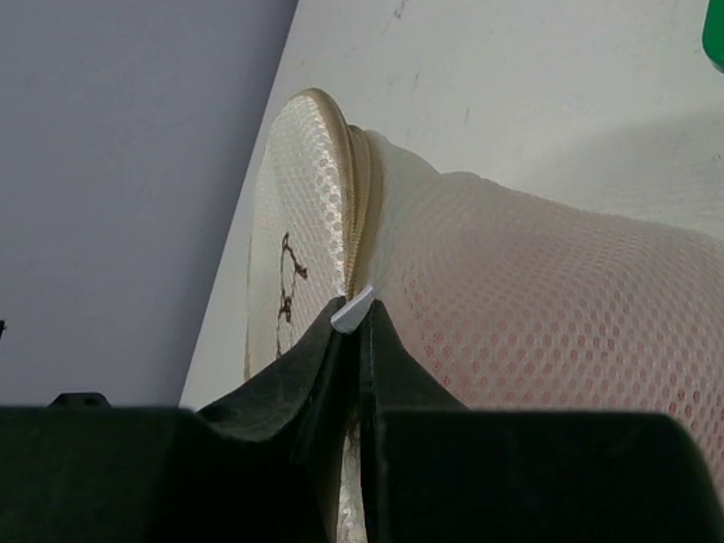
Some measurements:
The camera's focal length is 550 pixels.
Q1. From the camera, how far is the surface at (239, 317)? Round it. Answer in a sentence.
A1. Seen from the camera, the surface at (239, 317) lies at a depth of 0.61 metres.

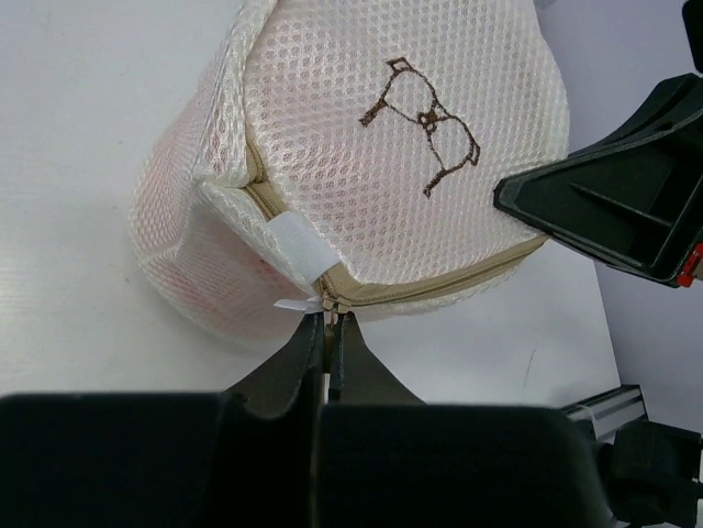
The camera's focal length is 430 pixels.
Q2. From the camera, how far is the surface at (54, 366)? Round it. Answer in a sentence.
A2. Seen from the camera, the surface at (54, 366) lies at a depth of 0.25 metres.

